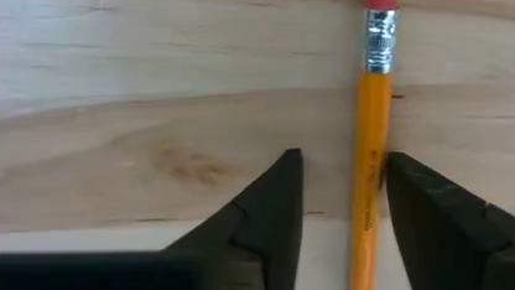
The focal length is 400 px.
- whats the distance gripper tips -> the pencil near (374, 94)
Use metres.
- About 0.027 m
